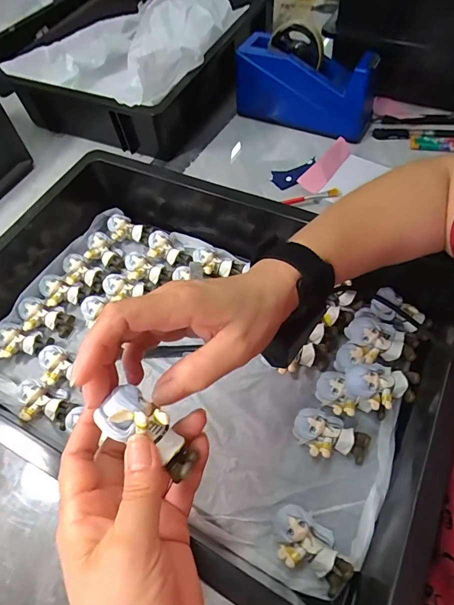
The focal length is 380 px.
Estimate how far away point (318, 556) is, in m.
0.28
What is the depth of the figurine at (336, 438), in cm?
33.1
